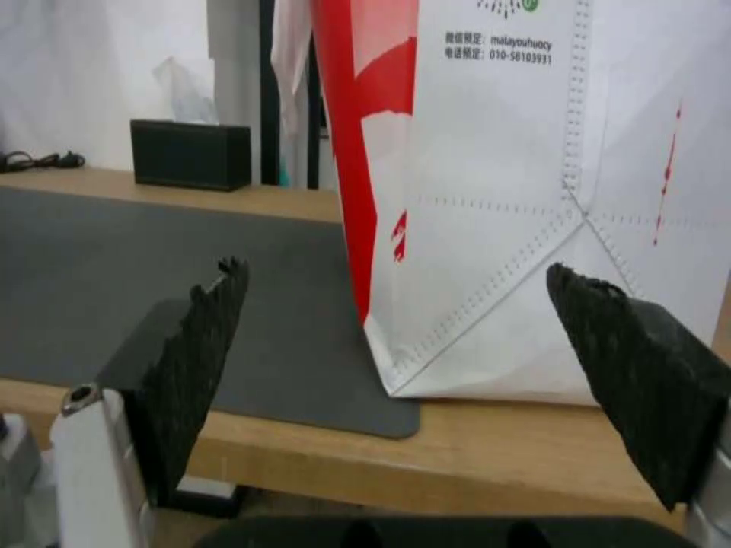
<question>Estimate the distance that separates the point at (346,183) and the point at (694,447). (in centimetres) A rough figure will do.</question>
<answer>20 cm</answer>
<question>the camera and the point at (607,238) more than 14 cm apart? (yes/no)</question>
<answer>yes</answer>
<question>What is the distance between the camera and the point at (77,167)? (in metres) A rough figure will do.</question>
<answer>0.86 m</answer>
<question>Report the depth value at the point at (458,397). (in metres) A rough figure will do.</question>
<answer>0.23 m</answer>
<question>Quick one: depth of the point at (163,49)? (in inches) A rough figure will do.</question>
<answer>32 in</answer>
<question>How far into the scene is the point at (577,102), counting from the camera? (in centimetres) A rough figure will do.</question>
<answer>19 cm</answer>
